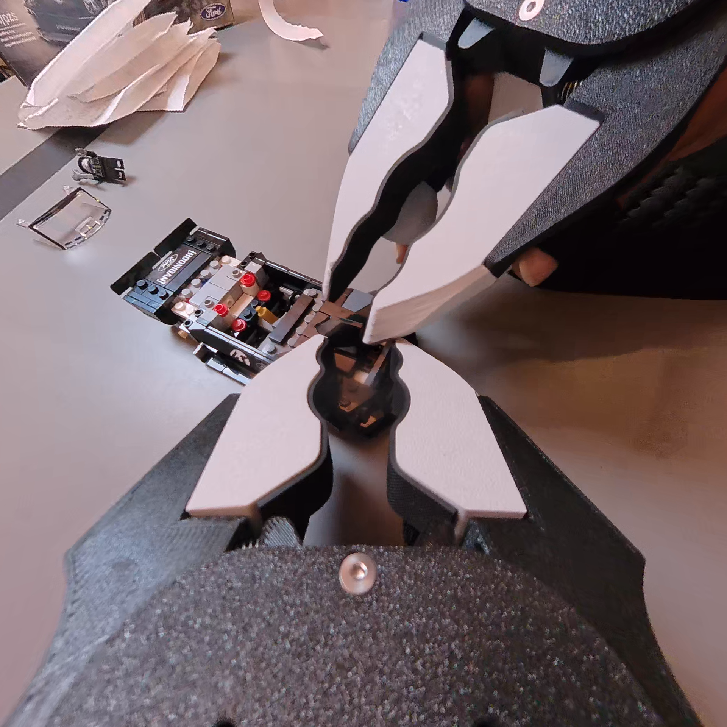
> What depth would a depth sensor at the camera report for the partly built black lego car near x=220, y=303? Answer in cm. No need to be exact.
17cm
> whats closer to the camera the grey counter near x=118, y=432 or pixel x=671, y=174
the grey counter near x=118, y=432
> What's the camera's distance to pixel x=299, y=65? Answer in cm. No need to be exact.
36cm
